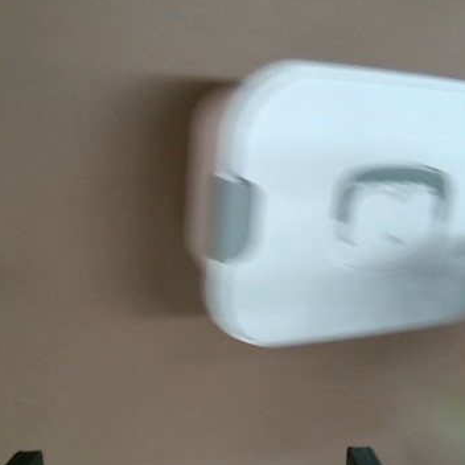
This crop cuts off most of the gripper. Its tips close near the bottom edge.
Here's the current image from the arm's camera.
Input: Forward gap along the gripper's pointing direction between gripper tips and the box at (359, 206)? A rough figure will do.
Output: 29 cm
